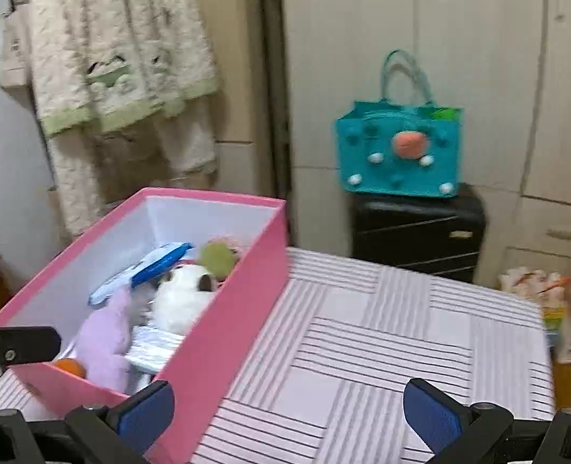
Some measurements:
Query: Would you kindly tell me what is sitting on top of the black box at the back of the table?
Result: It is a teal bag with a handle.
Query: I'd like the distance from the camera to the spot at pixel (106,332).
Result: around 34.3 centimeters
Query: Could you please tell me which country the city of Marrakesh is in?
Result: Marrakesh is in Morocco.
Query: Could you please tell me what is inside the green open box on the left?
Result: The open box is pink, not green; it holds assorted items.
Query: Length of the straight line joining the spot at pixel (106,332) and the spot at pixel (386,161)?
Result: around 73.9 centimeters
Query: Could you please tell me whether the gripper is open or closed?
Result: The gripper appears to be open, with its dark fingertips spread well apart.
